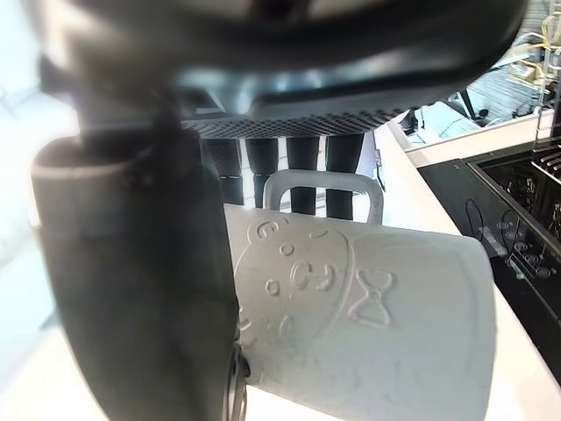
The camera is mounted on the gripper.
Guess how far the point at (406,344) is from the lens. roughly 67 mm
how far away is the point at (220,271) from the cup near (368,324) roughly 42 mm
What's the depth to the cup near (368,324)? roughly 71 mm
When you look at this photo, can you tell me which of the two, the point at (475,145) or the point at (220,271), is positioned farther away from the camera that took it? the point at (475,145)
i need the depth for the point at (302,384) roughly 70 mm
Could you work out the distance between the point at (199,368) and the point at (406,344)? roughly 50 mm
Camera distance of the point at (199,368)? roughly 56 mm
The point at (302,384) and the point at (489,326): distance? roughly 50 mm
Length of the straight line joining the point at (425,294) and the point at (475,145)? roughly 736 mm
